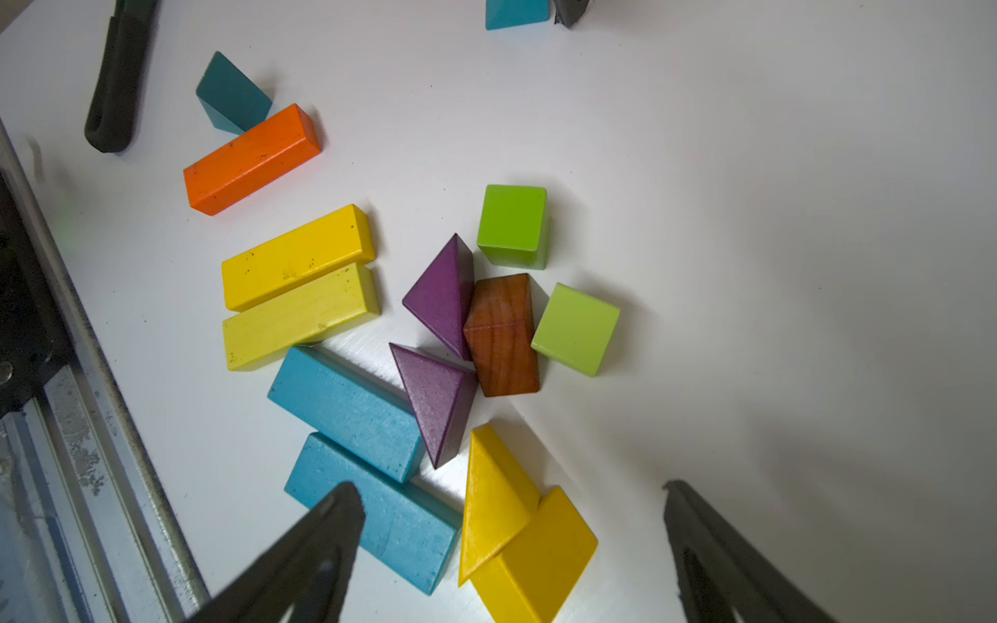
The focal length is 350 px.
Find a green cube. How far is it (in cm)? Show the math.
Location: (579, 319)
Edges: (561, 362), (590, 296)
Span in the image = √((590 - 561)² + (362 - 296)²) = 72 px
Actual span ≈ 2.9 cm
Depth = focal length · actual span / span in the image = 350 · 2.9 / 72 = 14.1 cm
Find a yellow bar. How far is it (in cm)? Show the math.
Location: (323, 308)
Edges: (226, 350), (373, 285)
Span in the image = √((373 - 226)² + (350 - 285)²) = 161 px
Actual span ≈ 9.3 cm
Depth = focal length · actual span / span in the image = 350 · 9.3 / 161 = 20.2 cm
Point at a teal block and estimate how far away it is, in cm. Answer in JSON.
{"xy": [413, 526], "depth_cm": 16.4}
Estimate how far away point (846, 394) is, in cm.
15.5
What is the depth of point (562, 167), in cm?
19.7
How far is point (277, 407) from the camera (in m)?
0.202
